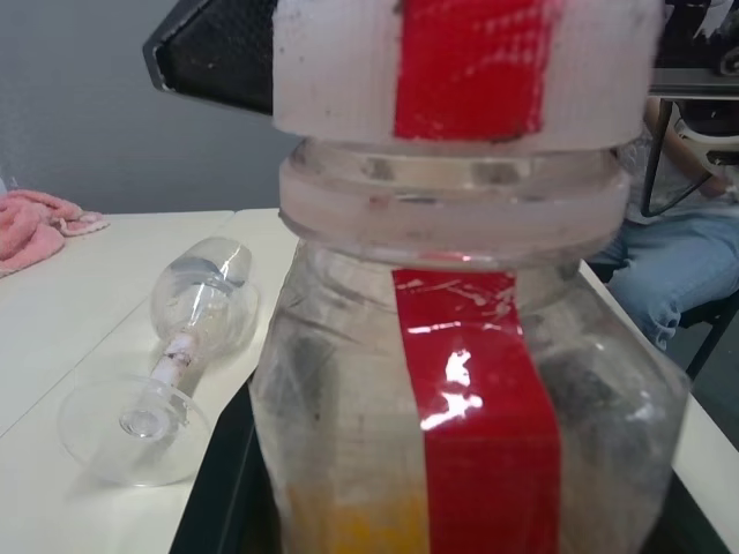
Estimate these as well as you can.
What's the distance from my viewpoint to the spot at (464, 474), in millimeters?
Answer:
63 millimeters or so.
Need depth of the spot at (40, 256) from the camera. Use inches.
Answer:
Close to 20.1 inches.
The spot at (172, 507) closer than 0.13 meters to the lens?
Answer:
No.
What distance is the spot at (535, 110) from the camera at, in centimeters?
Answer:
Estimated at 6.2 centimeters.
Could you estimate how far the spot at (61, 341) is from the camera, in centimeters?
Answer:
I'd say 35.4 centimeters.
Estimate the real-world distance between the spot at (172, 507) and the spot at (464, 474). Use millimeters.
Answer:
Roughly 202 millimeters.
